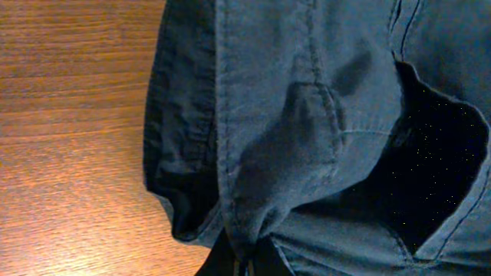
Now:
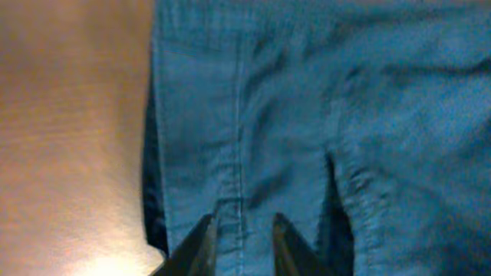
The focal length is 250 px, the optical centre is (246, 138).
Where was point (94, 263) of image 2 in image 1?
out of view
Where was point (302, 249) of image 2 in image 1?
on the gripper
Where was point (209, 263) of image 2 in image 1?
on the gripper
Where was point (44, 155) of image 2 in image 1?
out of view
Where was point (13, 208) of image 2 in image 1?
out of view
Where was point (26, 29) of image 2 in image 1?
out of view
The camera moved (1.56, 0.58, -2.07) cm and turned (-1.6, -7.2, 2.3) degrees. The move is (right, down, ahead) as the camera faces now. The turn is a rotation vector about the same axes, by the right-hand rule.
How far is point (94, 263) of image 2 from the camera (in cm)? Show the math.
Same point in image 1: out of view, so can't triangulate
Depth by eye ≈ 18.3 cm
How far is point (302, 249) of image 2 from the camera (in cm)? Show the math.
Same point in image 1: it moves with the camera, so can't triangulate
Depth by eye ≈ 6.6 cm
